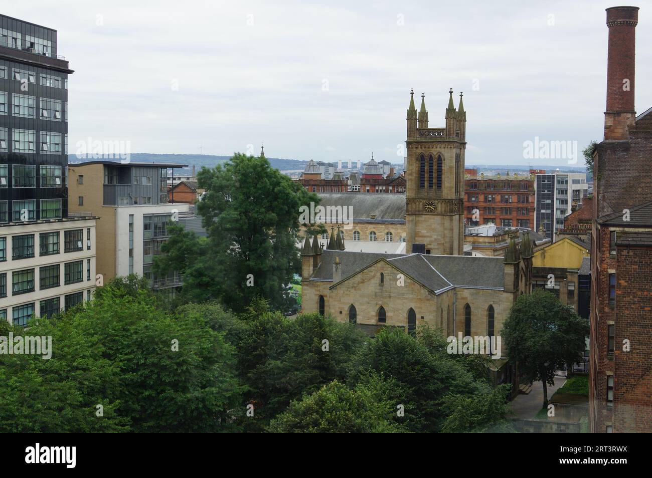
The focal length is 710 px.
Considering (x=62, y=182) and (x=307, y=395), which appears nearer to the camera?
(x=307, y=395)

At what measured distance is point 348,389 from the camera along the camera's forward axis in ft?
120

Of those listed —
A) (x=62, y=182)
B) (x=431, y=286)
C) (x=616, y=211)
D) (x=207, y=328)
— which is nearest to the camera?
(x=616, y=211)

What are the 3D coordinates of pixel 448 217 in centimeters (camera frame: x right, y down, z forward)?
(1279, -222, 7388)

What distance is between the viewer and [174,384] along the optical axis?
1423 inches

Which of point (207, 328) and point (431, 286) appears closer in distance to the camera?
point (207, 328)

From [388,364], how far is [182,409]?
38.2 ft

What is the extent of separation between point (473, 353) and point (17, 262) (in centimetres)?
3947

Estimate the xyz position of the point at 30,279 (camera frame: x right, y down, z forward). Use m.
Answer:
(-26.20, 3.62, 62.78)

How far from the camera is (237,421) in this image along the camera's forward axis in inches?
1597

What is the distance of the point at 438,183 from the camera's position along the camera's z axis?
74.3 metres

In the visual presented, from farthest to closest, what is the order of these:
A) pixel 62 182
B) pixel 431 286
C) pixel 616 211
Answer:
pixel 62 182
pixel 431 286
pixel 616 211

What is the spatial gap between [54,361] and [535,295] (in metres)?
36.1

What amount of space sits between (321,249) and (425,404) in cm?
2922

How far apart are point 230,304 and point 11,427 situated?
116 feet

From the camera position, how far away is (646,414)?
92.4ft

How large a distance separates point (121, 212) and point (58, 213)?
7.18m

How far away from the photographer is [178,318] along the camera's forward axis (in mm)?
43281

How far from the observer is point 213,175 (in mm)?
65688

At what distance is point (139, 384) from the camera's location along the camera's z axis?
3609 cm

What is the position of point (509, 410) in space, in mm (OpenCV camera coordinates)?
(9842, 9171, 37938)

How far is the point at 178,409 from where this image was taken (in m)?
35.5

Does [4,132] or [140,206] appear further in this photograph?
[140,206]
